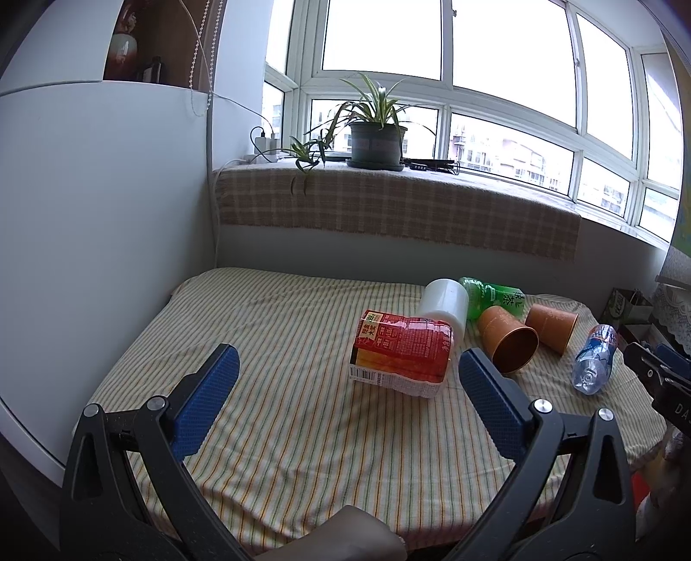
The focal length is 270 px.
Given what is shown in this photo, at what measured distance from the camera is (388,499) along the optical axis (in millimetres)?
158

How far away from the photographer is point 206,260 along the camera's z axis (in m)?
0.580

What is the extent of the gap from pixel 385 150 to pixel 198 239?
19.01 inches

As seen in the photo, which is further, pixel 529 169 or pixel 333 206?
pixel 529 169

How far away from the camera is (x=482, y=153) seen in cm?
112.6

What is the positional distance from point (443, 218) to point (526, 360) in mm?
344

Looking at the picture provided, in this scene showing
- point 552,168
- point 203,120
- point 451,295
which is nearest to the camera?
point 451,295

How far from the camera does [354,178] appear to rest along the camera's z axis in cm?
51.8

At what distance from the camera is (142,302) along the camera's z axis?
370 millimetres

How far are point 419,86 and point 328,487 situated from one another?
1.380 meters

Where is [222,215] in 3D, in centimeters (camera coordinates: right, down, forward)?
(-29.5, -14.0, 57.3)

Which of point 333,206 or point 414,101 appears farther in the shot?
point 414,101

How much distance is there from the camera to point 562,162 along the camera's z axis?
1.051 meters

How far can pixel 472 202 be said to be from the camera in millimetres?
509

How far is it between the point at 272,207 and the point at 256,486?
51.9 cm

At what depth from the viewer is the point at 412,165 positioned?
0.750 meters

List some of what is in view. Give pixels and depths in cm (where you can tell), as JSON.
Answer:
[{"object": "green tea bottle", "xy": [495, 296], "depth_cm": 36.7}, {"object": "white jar", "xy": [445, 304], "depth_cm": 31.0}, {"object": "red-labelled bottle", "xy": [596, 358]}, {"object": "potted plant", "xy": [374, 136], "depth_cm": 55.8}]

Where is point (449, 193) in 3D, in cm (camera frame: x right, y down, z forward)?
(21.3, -16.8, 50.7)
